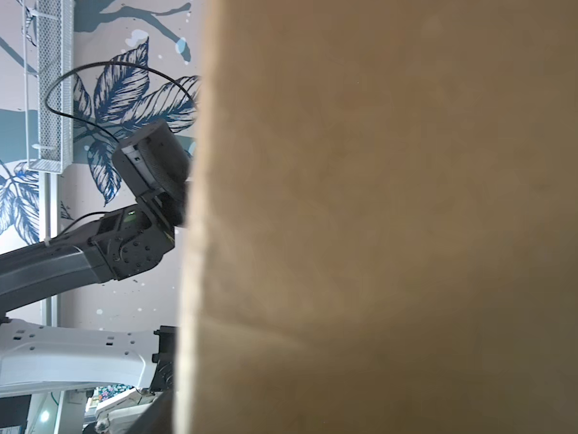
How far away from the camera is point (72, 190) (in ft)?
2.272

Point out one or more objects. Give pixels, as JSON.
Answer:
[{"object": "paper box", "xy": [435, 237]}]

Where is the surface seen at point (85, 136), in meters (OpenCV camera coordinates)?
(-0.414, -0.153, 0.672)

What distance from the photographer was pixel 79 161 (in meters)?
0.681

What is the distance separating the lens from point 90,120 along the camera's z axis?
666 mm

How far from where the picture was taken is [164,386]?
0.470 m

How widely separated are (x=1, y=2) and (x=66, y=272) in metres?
0.514

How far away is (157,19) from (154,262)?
50.1 centimetres

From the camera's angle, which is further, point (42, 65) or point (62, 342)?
point (42, 65)

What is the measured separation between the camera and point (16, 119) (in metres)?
0.626

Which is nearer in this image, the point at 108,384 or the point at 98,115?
the point at 108,384

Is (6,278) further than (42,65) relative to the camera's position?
No

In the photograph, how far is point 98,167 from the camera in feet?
2.280

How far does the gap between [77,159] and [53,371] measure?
41.7cm

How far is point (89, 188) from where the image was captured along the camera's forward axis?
701 mm

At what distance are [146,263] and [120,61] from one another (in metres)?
0.462

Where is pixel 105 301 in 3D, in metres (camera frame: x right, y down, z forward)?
(-0.438, 0.188, 0.780)

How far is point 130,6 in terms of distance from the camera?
633 mm
